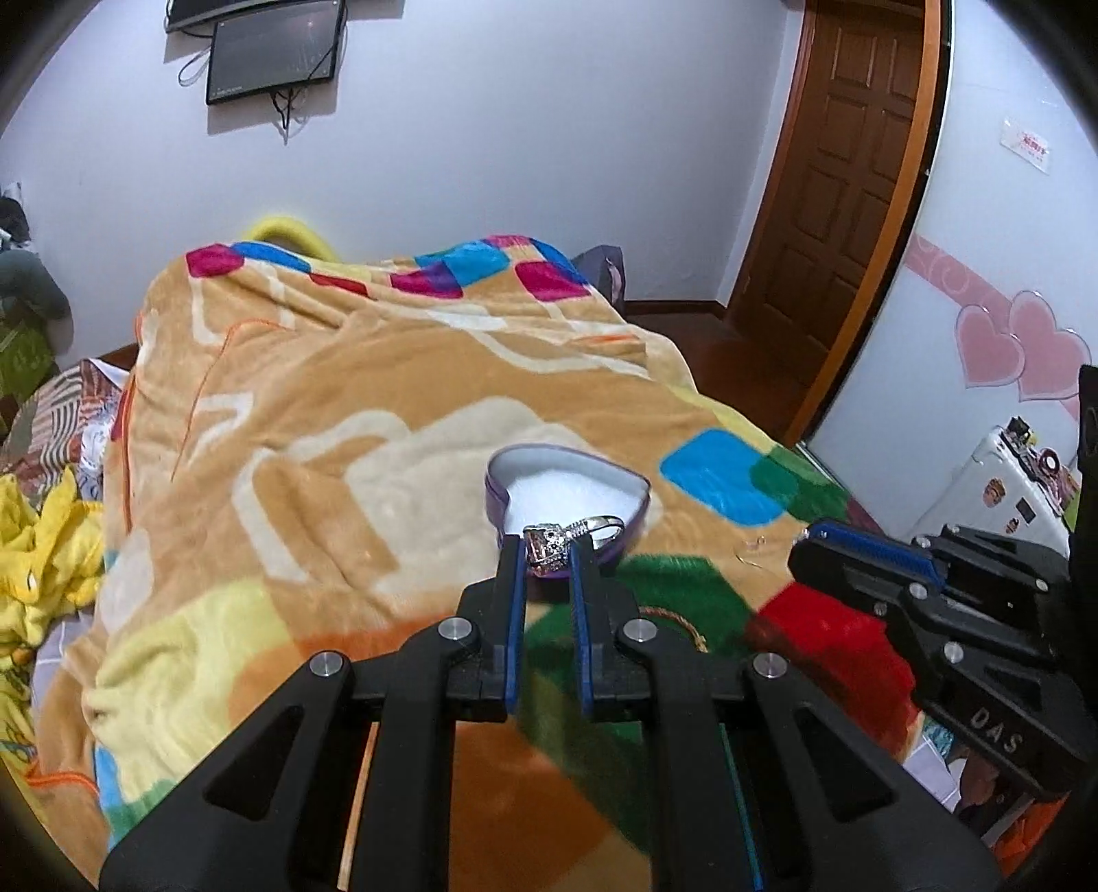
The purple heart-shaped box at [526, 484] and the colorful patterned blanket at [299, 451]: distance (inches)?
Straight line: 6.6 inches.
